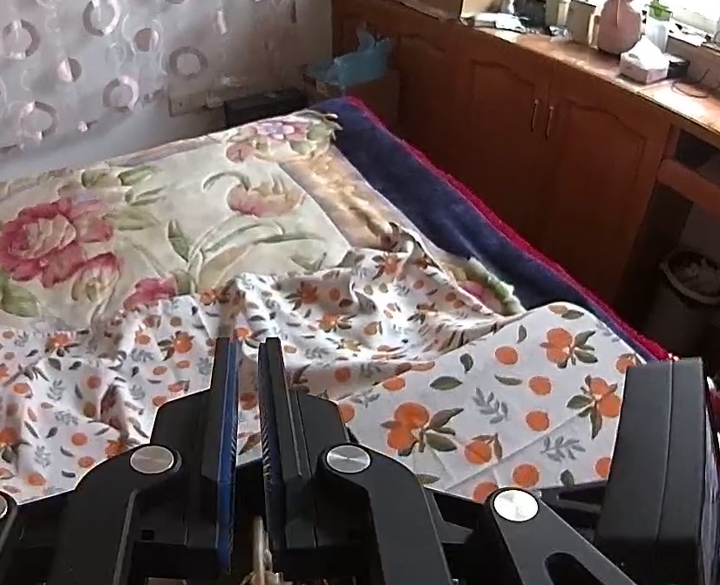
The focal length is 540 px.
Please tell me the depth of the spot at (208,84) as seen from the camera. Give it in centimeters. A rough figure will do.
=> Somewhere near 194 centimeters.
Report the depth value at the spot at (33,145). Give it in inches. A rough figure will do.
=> Estimated at 66 inches.
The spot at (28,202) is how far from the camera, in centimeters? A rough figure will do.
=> The camera is 104 centimeters from the spot at (28,202).
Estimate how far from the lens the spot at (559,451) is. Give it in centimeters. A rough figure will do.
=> It's roughly 39 centimeters from the lens.
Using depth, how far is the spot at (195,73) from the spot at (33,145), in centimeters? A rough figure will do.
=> My estimate is 70 centimeters.
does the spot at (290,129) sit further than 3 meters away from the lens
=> No
